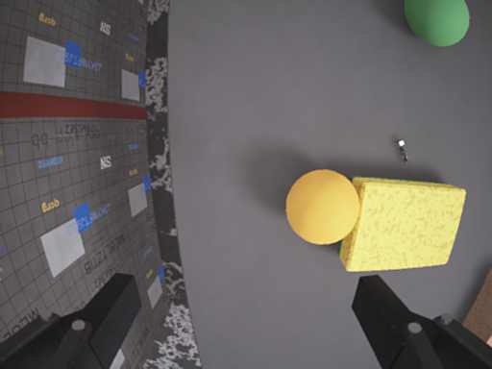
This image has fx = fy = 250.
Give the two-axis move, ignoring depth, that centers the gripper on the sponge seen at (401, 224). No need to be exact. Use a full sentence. In the plane normal to the approach direction, the tool must move to align with the sponge seen at (401, 224) by 0.12m to the right and 0.00m up.
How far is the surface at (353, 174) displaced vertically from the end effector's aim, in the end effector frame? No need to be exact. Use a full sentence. The up/down offset of the surface at (353, 174) from the tool axis, in the gripper's own frame, is 0.03m up.
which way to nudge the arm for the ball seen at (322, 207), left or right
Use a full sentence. Horizontally, the ball seen at (322, 207) is offset from the gripper to the right.
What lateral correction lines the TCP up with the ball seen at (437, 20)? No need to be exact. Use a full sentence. Compared with the fingertips, the ball seen at (437, 20) sits off to the side by 0.14m to the right.
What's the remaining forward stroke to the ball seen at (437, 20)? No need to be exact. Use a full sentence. For the fingertips to be even with the ball seen at (437, 20), the arm must advance 0.06m.
